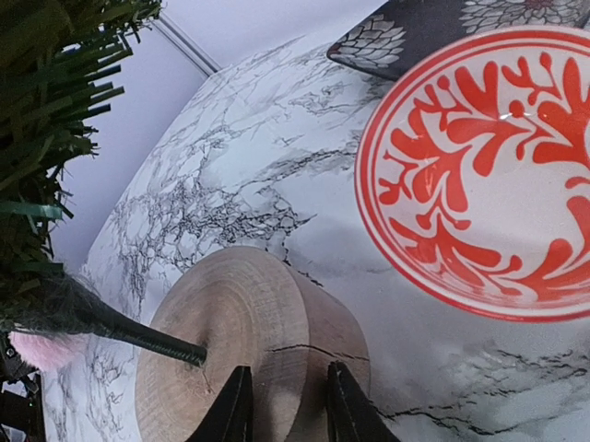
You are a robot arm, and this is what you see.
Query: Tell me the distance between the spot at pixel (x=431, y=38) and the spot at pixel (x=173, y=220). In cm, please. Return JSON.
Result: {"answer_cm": 30.4}
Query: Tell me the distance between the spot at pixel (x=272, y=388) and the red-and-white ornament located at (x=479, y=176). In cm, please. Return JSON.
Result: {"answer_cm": 11.4}
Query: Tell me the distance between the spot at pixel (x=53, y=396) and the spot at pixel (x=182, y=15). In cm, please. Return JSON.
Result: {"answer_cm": 74.0}
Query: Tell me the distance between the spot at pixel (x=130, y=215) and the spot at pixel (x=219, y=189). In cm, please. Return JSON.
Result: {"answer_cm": 24.0}
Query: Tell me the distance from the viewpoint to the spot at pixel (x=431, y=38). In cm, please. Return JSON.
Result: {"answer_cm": 20.3}
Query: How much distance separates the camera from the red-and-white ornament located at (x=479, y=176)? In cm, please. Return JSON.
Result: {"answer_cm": 11.7}
